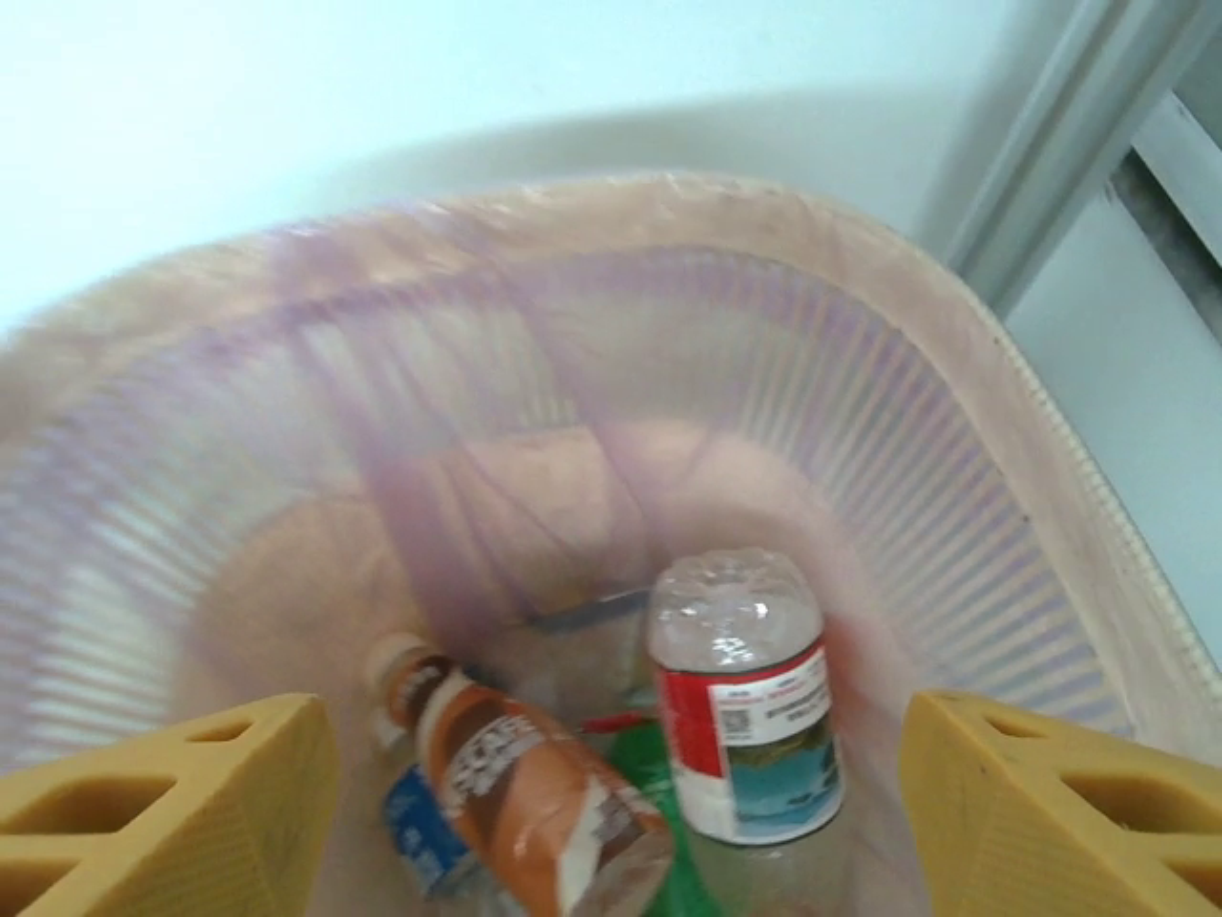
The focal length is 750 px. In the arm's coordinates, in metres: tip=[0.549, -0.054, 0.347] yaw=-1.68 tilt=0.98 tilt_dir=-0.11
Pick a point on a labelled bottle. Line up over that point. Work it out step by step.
Labelled bottle: pixel (558, 826)
Where the gripper would land: (621, 834)
Offset right in the picture ~ -0.022 m
Offset up in the picture ~ 0.003 m
Picture right, in the arm's axes = (cos(yaw), sin(yaw)) = (cos(-1.68), sin(-1.68)) = (-0.109, -0.994)
Picture up, in the arm's axes = (-sin(yaw), cos(yaw)) = (0.994, -0.109)
Move = offset right * picture right + offset up * picture up = -0.022 * (-0.109, -0.994) + 0.003 * (0.994, -0.109) = (0.005, 0.022) m
Goal = tip + move = (0.549, -0.054) + (0.005, 0.022) = (0.554, -0.032) m
Distance to move = sqrt(0.005**2 + 0.022**2) = 0.023 m
Lined up before the move (within 0.02 m)? 0.023 >= 0.02, so no
